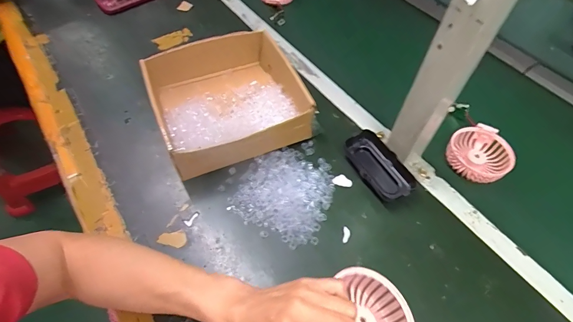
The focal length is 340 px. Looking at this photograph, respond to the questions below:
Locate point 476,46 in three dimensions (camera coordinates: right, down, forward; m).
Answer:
(0.191, -0.115, 0.338)

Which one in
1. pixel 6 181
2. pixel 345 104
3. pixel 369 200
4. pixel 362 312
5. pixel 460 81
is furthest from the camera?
pixel 6 181

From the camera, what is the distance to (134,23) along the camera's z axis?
67.7cm

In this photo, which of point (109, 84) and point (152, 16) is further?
point (152, 16)

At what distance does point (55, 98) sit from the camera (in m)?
0.551

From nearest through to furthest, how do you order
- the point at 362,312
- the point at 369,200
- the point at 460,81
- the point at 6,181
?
the point at 362,312 < the point at 460,81 < the point at 369,200 < the point at 6,181

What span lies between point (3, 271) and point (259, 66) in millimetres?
460

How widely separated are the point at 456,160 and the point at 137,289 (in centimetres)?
46.4

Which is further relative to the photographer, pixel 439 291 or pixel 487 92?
pixel 487 92

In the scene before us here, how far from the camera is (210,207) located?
0.443 metres

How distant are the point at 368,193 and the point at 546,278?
232mm

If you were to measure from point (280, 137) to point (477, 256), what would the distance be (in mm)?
287

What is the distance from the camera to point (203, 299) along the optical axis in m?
0.326

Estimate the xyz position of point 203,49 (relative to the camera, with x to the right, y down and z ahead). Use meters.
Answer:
(-0.134, -0.180, 0.543)

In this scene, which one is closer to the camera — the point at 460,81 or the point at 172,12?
the point at 460,81

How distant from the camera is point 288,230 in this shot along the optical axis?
0.421 m

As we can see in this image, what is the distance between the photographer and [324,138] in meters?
0.509

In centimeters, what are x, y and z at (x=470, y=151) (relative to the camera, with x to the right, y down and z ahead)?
(28.3, -1.4, 51.8)

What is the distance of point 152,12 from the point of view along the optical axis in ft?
2.279

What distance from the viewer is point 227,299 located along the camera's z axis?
0.324 meters

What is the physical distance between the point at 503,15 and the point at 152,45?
22.36 inches

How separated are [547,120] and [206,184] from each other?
66.0cm

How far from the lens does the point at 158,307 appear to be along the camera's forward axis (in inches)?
13.05
